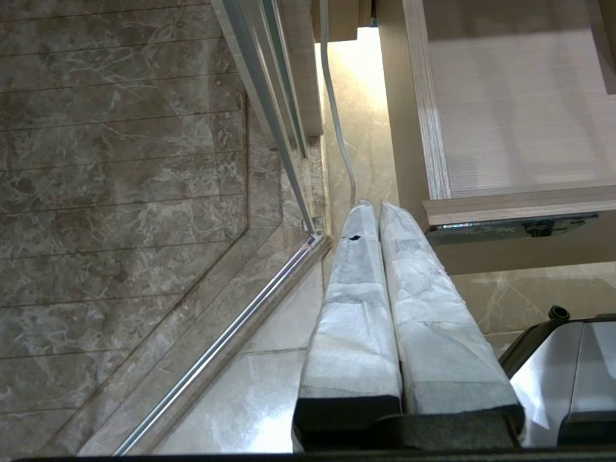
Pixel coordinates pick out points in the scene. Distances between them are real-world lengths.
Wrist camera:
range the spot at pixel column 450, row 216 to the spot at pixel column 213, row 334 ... 18.8 inches
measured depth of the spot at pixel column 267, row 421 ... 24.0 inches
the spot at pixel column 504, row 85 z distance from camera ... 17.8 inches
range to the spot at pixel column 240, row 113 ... 28.4 inches
